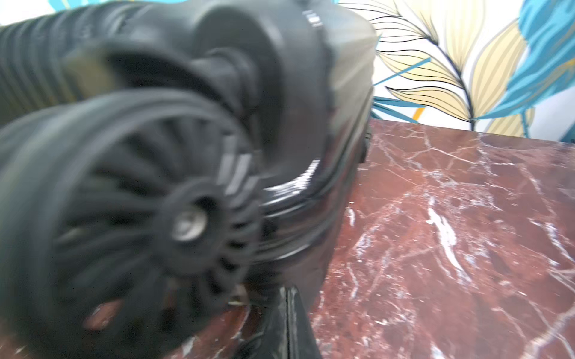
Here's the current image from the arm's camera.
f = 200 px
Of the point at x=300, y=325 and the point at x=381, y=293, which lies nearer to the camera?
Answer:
point at x=300, y=325
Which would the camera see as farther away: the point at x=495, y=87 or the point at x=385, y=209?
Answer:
point at x=495, y=87
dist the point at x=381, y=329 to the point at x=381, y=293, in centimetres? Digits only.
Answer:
3.1
